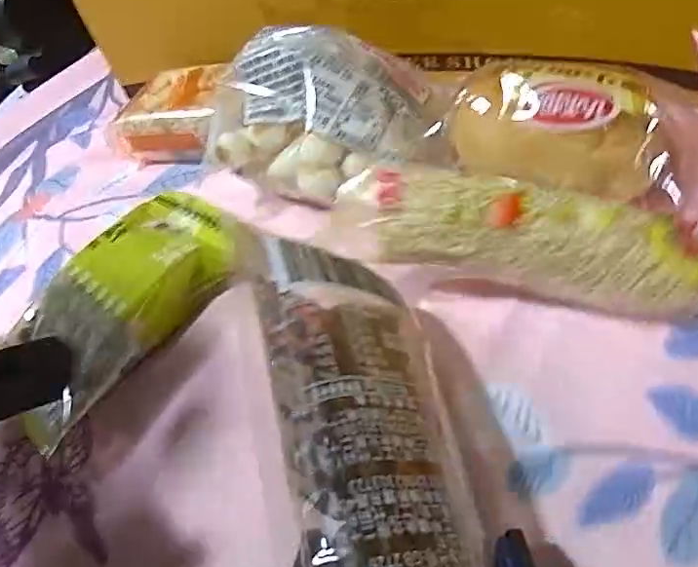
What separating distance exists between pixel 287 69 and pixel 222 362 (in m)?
0.10

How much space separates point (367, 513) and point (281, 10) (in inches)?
8.93

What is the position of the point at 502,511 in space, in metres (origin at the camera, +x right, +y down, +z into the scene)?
(0.035, 0.053, 0.129)

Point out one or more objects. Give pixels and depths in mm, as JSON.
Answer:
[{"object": "rice-stick pack", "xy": [542, 238], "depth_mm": 151}, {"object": "bun", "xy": [561, 125], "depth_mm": 168}, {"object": "long dark snack pack", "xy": [366, 441], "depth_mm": 105}]

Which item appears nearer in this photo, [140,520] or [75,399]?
[140,520]

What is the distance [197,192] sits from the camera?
255 mm

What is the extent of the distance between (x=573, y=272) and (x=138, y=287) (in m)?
0.13

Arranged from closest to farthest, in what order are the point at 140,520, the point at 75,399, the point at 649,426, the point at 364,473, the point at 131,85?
the point at 364,473
the point at 649,426
the point at 140,520
the point at 75,399
the point at 131,85

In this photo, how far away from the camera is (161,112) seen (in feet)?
0.85

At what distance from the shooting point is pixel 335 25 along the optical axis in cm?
24.6

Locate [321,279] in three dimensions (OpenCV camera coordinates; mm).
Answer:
(-7, -1, 143)

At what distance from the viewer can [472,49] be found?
0.23m

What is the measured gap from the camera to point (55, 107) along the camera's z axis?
15.07 inches

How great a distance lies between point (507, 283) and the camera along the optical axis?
0.518ft

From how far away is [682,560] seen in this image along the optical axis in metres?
0.11

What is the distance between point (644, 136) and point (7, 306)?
0.27 m

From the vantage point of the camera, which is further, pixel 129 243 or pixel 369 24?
pixel 369 24

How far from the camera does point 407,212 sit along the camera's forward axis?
0.16 m
